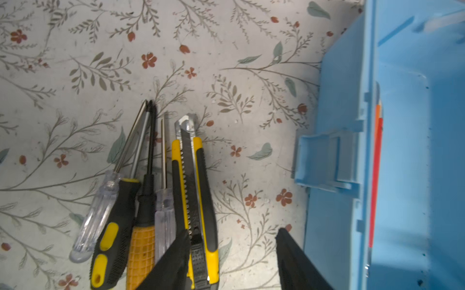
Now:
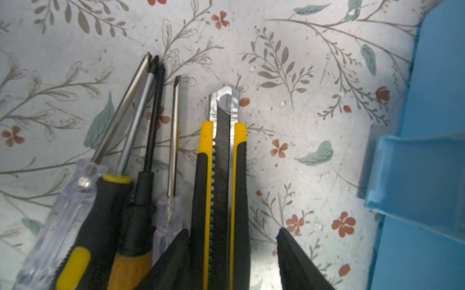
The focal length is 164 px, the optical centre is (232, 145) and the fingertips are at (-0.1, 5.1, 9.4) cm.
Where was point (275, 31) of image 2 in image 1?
[226, 76]
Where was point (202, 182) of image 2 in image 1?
[176, 178]
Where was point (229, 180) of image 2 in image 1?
[195, 175]
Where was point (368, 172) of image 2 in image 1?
[295, 160]
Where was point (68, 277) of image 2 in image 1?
[106, 240]
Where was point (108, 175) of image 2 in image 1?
[125, 178]
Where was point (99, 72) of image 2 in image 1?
[114, 114]
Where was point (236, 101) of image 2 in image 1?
[192, 124]
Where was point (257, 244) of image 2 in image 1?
[226, 216]
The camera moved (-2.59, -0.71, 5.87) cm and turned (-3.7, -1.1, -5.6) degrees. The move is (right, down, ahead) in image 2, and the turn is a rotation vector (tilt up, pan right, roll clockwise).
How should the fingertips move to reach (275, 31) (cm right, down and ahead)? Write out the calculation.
Match in image 1: (226, 76)
Lens distortion: small
Corrected for the turn = (226, 76) rotated by (3.7, 1.1, 5.6) degrees = (237, 63)
Shift in x = 237 - 275 = -38 px
Pixels from centre = 237 - 232 = 5 px
Depth = (focal length * move right - pixels from centre * move ahead) / shift = (164 * (-2.59) - 5 * 5.87) / (-38) = (-424.76 - 29.35) / (-38) = -454.11 / (-38) = 12.0 cm
Right of the camera ~ 3.1 cm
Down from the camera ~ -7.9 cm
Offset = (right, down, depth) - fingertips = (3.1, -7.9, 12.0) - (-0.1, 5.1, 9.4) = (3.2, -13.0, 2.6) cm
If I closed now, would that point be between the fingertips? no
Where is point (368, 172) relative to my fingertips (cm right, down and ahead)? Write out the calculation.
Match in image 1: (295, 160)
Lens distortion: small
Corrected for the turn = (295, 160) rotated by (3.7, 1.1, 5.6) degrees = (297, 156)
Shift in x = 297 - 368 = -71 px
Pixels from centre = 297 - 232 = 65 px
Depth = (focal length * move right - pixels from centre * move ahead) / shift = (164 * (-2.59) - 65 * 5.87) / (-71) = (-424.76 - 381.55) / (-71) = -806.31 / (-71) = 11.4 cm
Right of the camera = (x - centre x) * depth / focal length = (368 - 232) * 11.4 / 164 = 9.5 cm
Down from the camera = (y - centre y) * depth / focal length = (172 - 145) * 11.4 / 164 = 1.9 cm
Offset = (right, down, depth) - fingertips = (9.5, 1.9, 11.4) - (-0.1, 5.1, 9.4) = (9.6, -3.2, 2.0) cm
If I closed now, would that point be between the fingertips? no
